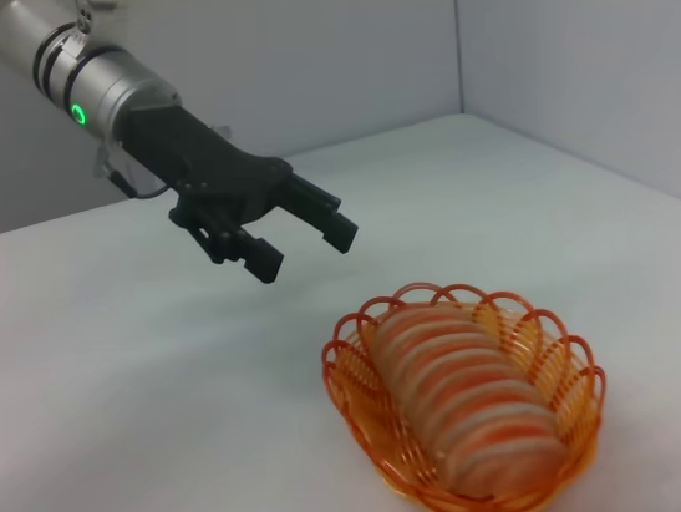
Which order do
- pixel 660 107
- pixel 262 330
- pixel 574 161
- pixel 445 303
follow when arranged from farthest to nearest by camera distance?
pixel 574 161
pixel 660 107
pixel 262 330
pixel 445 303

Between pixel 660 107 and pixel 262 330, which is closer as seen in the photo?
pixel 262 330

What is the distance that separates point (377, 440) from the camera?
1.278 ft

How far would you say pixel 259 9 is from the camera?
2.794ft

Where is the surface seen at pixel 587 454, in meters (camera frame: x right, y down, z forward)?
(0.111, 0.089, 0.341)

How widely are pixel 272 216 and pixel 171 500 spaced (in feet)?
1.28

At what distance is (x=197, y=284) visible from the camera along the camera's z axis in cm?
64.5

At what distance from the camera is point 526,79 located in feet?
2.66

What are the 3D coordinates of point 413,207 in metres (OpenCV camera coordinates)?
(0.070, -0.047, 0.723)

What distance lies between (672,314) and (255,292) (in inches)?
12.20

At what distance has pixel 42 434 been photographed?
0.48 m

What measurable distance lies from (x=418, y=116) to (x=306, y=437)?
1.999 feet

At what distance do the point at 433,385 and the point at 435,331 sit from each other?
44mm

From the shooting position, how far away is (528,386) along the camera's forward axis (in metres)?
0.37

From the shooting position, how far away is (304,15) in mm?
870

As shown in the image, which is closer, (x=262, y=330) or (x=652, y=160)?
(x=262, y=330)

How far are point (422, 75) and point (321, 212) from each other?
1.754ft

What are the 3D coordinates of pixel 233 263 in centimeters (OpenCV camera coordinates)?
(-9.5, 0.7, 67.0)

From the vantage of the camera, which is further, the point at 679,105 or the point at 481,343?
the point at 679,105

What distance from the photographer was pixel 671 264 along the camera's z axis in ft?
1.80

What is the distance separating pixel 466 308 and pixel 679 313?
147 millimetres

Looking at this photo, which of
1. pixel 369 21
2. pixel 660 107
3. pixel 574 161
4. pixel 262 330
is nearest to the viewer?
pixel 262 330

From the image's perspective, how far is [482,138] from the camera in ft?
2.86
